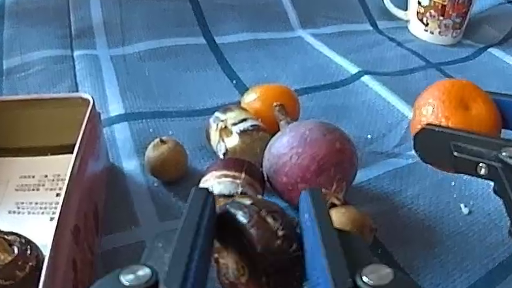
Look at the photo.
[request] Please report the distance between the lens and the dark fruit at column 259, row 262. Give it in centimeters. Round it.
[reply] 10
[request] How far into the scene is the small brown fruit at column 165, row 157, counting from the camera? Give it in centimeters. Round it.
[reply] 22
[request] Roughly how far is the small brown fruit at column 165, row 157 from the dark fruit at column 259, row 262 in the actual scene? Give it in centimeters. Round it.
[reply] 13
